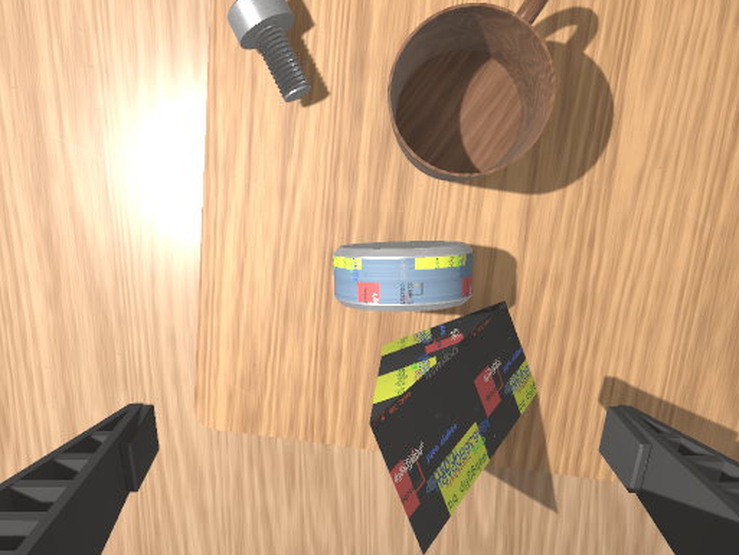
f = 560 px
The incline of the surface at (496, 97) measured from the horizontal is 0 degrees.
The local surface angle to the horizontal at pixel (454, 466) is 59 degrees.
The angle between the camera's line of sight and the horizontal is 82 degrees.
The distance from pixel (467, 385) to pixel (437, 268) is 71mm.
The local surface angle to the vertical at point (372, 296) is 67 degrees.
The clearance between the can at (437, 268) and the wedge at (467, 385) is 18mm.
